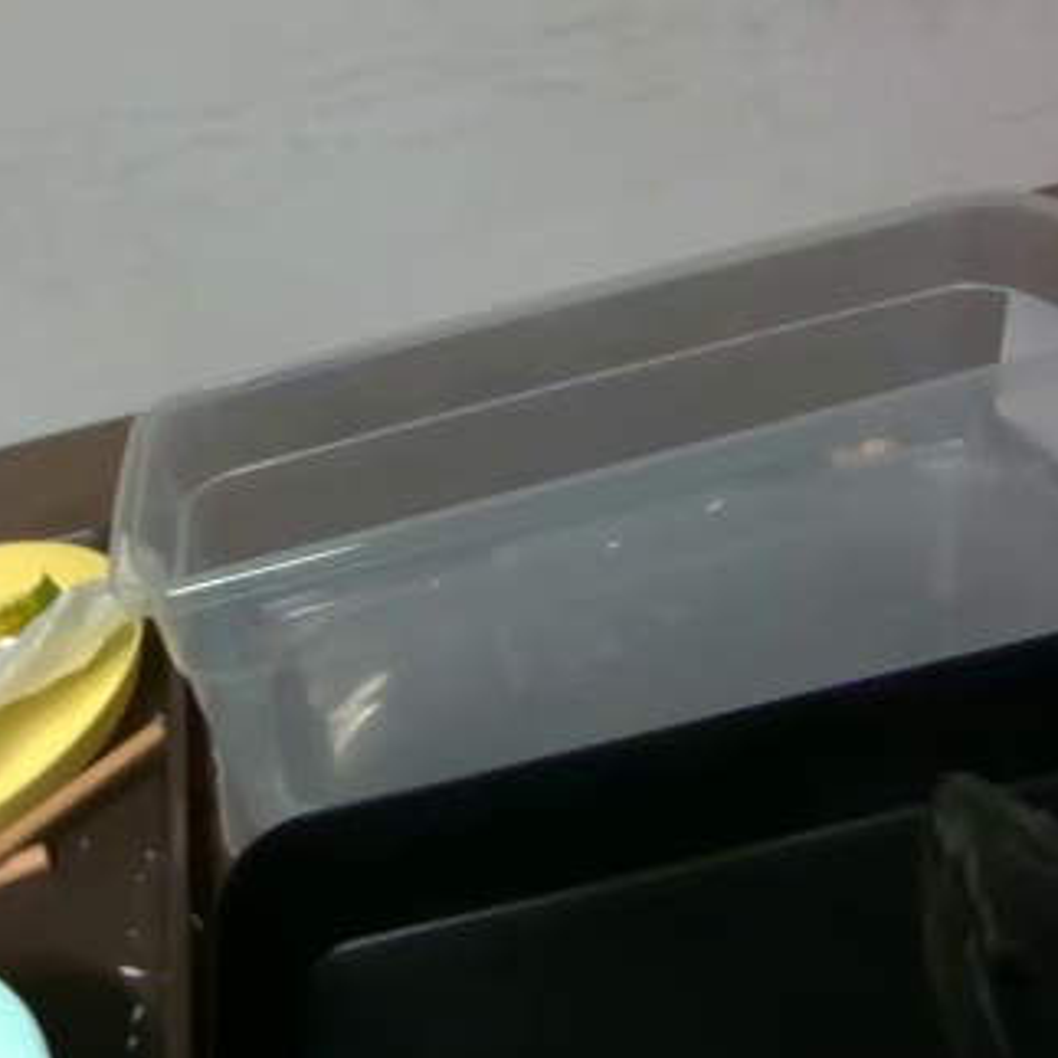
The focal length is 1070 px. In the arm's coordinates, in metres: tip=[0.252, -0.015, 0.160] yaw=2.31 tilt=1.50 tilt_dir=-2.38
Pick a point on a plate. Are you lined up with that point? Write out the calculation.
Plate: pixel (11, 758)
Spot straight below the gripper: below the image
Error right in the image ≈ -0.171 m
Error up in the image ≈ 0.206 m
Image right, in the arm's axes = (cos(yaw), sin(yaw)) = (cos(2.31), sin(2.31)) = (-0.674, 0.739)
Image up, in the arm's axes = (-sin(yaw), cos(yaw)) = (-0.739, -0.674)
Move = error right · image right + error up · image up = -0.171 · (-0.674, 0.739) + 0.206 · (-0.739, -0.674) = (-0.037, -0.265) m
New position = tip + move = (0.252, -0.015) + (-0.037, -0.265) = (0.215, -0.280) m
Distance to move = √((-0.037)² + (-0.265)²) = 0.268 m
Lined up (within 0.02 m)? 0.268 ≥ 0.02, so no
